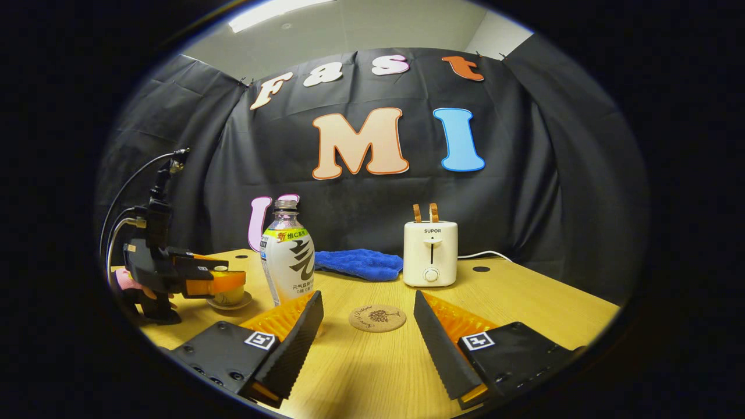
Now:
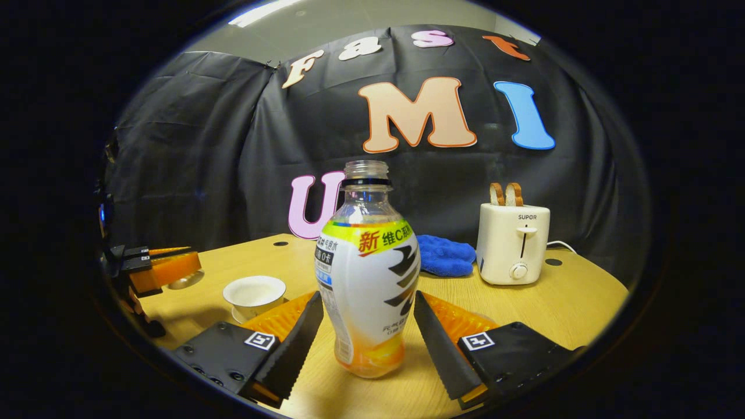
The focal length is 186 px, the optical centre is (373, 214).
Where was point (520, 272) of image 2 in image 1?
[431, 275]
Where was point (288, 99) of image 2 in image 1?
[254, 121]
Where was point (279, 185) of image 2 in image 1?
[240, 205]
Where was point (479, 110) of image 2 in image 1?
[415, 138]
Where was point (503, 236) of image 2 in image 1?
[414, 247]
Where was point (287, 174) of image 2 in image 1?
[247, 194]
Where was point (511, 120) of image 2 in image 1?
[443, 145]
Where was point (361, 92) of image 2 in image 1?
[315, 122]
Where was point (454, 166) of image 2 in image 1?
[388, 190]
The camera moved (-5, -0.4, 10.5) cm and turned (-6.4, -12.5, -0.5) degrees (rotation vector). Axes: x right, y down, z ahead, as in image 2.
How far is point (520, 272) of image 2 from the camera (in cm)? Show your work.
Match in image 1: (431, 275)
Lens distortion: too large to triangulate
Depth ≈ 23.2 cm
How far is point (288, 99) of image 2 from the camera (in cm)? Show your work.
Match in image 1: (254, 121)
Lens distortion: too large to triangulate
Depth ≈ 73.6 cm
